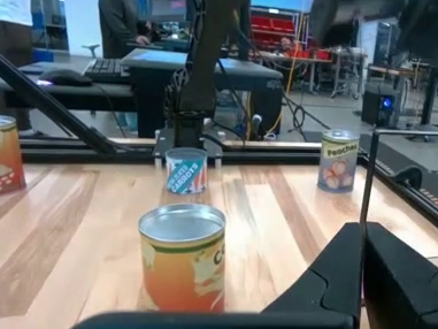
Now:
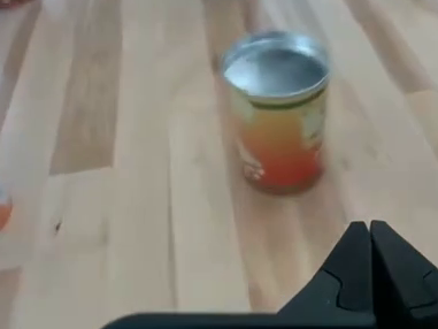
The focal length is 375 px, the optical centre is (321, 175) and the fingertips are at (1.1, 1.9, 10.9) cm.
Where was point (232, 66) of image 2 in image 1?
[146, 220]
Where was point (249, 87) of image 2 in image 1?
[153, 234]
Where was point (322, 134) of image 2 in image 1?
[219, 286]
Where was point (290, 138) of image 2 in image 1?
[183, 282]
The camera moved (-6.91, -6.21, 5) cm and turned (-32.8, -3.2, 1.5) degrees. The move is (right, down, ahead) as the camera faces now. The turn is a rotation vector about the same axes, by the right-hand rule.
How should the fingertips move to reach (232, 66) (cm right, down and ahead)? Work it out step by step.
Same point in image 1: (146, 220)
Lens distortion: small
With the camera's turn undone = (146, 220) rotated by (32.8, 3.2, -1.5) degrees = (154, -1)
Shift in x = 154 - 232 = -78 px
Pixels from centre = 154 - 321 = -167 px
Depth = (focal length * move right - pixels from centre * move ahead) / shift = (375 * (-6.91) - (-167) * 5) / (-78) = (-2591.25 - (-835)) / (-78) = -1756.25 / (-78) = 22.5 cm
Right of the camera = (x - centre x) * depth / focal length = (232 - 321) * 22.5 / 375 = -5.3 cm
Down from the camera = (y - centre y) * depth / focal length = (66 - 175) * 22.5 / 375 = -6.5 cm
From the fingertips = (right, down, depth) - fingertips = (-5.3, -6.5, 22.5) - (1.1, 1.9, 10.9) = (-6.4, -8.4, 11.6) cm
Is that point where the fingertips would close? no
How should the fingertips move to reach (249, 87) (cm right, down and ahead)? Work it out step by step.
Same point in image 1: (153, 234)
Lens distortion: small
With the camera's turn undone = (153, 234) rotated by (32.8, 3.2, -1.5) degrees = (165, 15)
Shift in x = 165 - 249 = -84 px
Pixels from centre = 165 - 321 = -156 px
Depth = (focal length * move right - pixels from centre * move ahead) / shift = (375 * (-6.91) - (-156) * 5) / (-84) = (-2591.25 - (-780)) / (-84) = -1811.25 / (-84) = 21.6 cm
Right of the camera = (x - centre x) * depth / focal length = (249 - 321) * 21.6 / 375 = -4.1 cm
Down from the camera = (y - centre y) * depth / focal length = (87 - 175) * 21.6 / 375 = -5.1 cm
From the fingertips = (right, down, depth) - fingertips = (-4.1, -5.1, 21.6) - (1.1, 1.9, 10.9) = (-5.2, -7.0, 10.7) cm
Is that point where the fingertips would close? no
